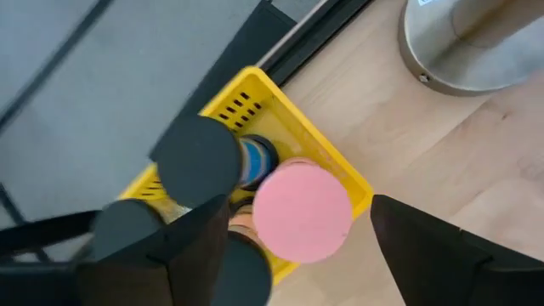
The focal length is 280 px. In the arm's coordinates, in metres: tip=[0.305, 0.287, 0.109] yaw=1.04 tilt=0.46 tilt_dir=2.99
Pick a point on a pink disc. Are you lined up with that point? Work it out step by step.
Pink disc: pixel (302, 211)
Where the gripper would land: (305, 197)
Gap right in the image ≈ -0.001 m
Gap up in the image ≈ -0.008 m
Image right, in the arm's axes = (cos(yaw), sin(yaw)) = (cos(1.04), sin(1.04)) = (0.506, 0.862)
Image up, in the arm's axes = (-sin(yaw), cos(yaw)) = (-0.862, 0.506)
Move = gap right · image right + gap up · image up = -0.001 · (0.506, 0.862) + (-0.008) · (-0.862, 0.506) = (0.006, -0.005) m
New position = tip + move = (0.305, 0.287) + (0.006, -0.005) = (0.311, 0.282) m
Distance to move = √(0.006² + (-0.005)²) = 0.008 m
Lined up (within 0.02 m)? 0.008 < 0.02, so yes
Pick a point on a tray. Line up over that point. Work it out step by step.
Tray: pixel (247, 102)
Where the gripper would land: (305, 197)
Gap right in the image ≈ -0.044 m
Gap up in the image ≈ 0.065 m
Image right, in the arm's axes = (cos(yaw), sin(yaw)) = (cos(1.04), sin(1.04)) = (0.506, 0.862)
Image up, in the arm's axes = (-sin(yaw), cos(yaw)) = (-0.862, 0.506)
Move = gap right · image right + gap up · image up = -0.044 · (0.506, 0.862) + 0.065 · (-0.862, 0.506) = (-0.078, -0.005) m
New position = tip + move = (0.305, 0.287) + (-0.078, -0.005) = (0.227, 0.282) m
Distance to move = √((-0.078)² + (-0.005)²) = 0.078 m
Lined up already (within 0.02 m)? 0.078 ≥ 0.02, so no
